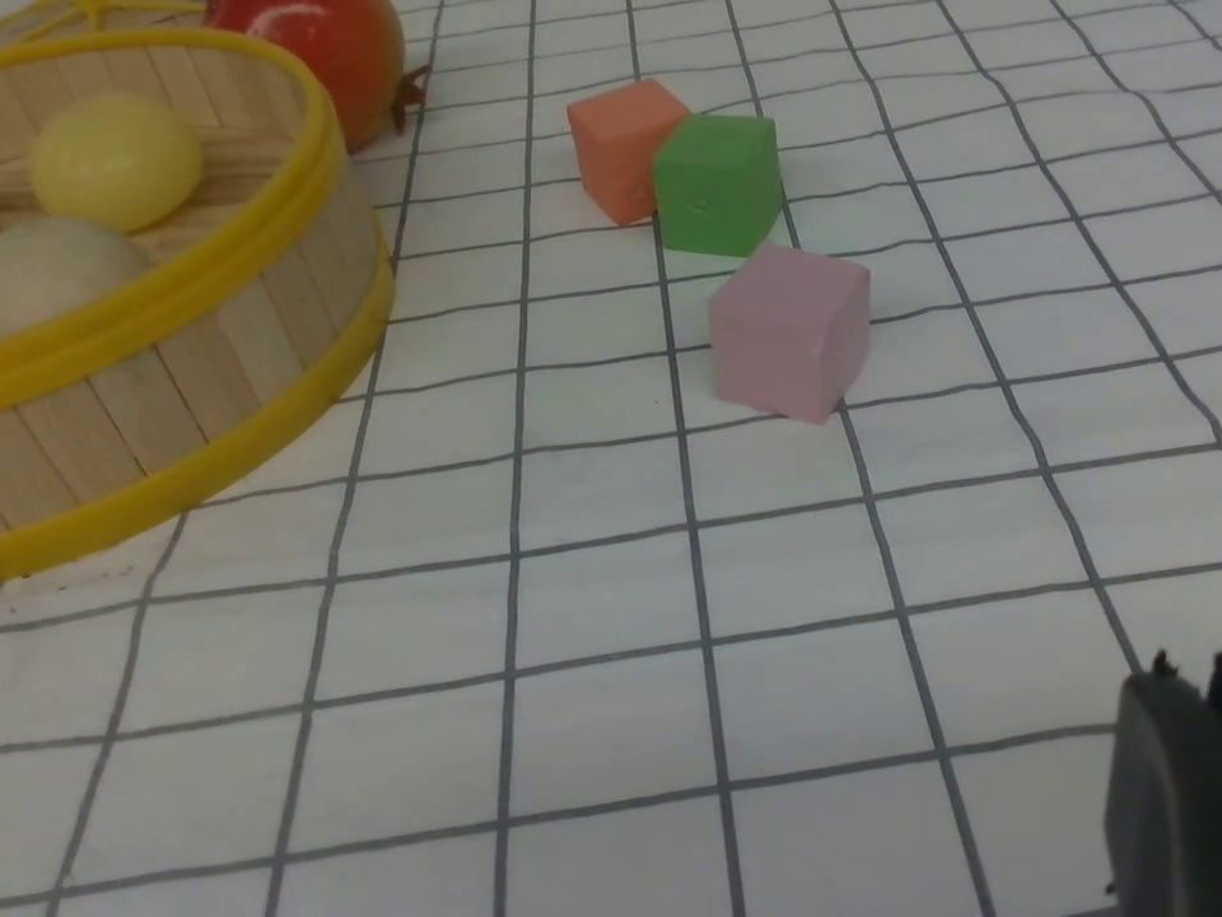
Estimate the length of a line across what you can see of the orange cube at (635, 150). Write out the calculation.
Physical span: about 4.6 cm
Opposite edges: (622, 87), (650, 216)
Apparent span = sqrt((650 - 622)^2 + (216 - 87)^2) = 132 px
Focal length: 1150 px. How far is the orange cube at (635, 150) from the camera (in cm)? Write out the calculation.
Distance = focal length * physical span / apparent span = 1150 * 4.6 / 132 = 40.1 cm
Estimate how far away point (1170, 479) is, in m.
0.296
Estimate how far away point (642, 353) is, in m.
0.363
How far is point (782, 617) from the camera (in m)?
0.279
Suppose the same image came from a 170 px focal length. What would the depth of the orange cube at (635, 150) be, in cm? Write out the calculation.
Distance = focal length * physical span / apparent span = 170 * 4.6 / 132 = 5.9 cm
